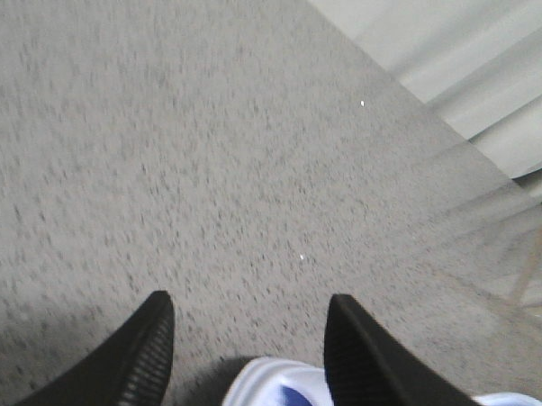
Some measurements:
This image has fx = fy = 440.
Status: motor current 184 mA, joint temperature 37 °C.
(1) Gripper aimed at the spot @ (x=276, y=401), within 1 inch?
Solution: No.
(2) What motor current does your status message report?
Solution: 184 mA
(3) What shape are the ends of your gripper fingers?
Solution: rounded
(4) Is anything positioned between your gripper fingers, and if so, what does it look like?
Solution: A white object with some blue on it is between my fingers, but I can't tell whether they are touching it.
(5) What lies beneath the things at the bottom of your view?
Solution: a grey speckled surface
